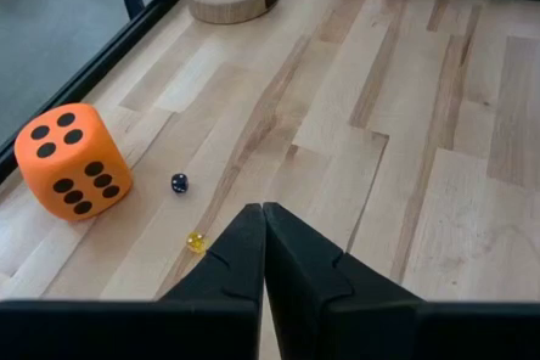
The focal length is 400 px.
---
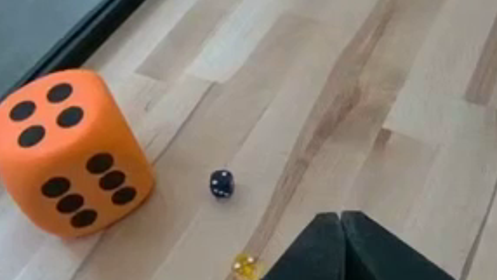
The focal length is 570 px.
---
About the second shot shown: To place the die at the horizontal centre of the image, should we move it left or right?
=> Right
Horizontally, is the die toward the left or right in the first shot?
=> Left
